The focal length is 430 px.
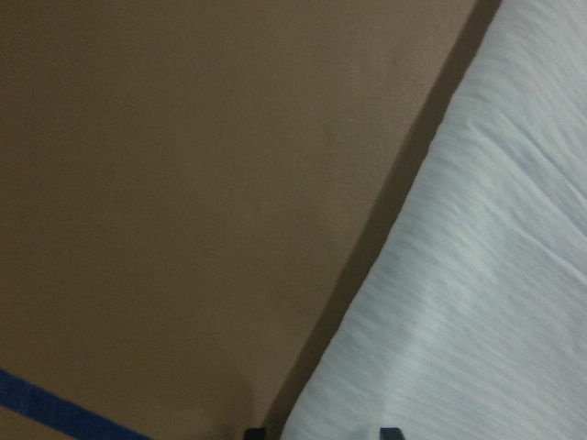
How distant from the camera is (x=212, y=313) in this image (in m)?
0.149

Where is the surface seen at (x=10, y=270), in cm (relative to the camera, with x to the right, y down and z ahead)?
(-8.7, 1.5, 13.0)

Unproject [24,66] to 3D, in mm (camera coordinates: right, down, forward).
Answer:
(-81, -47, 128)

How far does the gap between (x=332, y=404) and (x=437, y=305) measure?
0.057 metres

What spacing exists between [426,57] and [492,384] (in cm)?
13.9

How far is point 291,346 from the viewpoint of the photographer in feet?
0.519

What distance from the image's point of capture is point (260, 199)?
151 mm

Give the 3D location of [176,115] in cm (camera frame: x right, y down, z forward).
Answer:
(-3.9, -3.6, 14.2)

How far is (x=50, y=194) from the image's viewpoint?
13.2cm

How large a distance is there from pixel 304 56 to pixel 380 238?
0.242 ft

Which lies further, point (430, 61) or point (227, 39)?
point (430, 61)

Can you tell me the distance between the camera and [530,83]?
0.183 meters

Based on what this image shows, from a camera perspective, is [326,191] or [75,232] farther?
[326,191]

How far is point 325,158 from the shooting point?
157 mm

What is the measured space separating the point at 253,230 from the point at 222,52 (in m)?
0.062

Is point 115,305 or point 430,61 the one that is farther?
point 430,61

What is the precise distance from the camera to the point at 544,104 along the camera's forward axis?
18.6cm

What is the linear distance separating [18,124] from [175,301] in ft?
0.239

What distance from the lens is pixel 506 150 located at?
7.13 inches

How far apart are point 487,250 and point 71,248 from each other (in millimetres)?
157

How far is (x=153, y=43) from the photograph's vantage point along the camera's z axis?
138mm
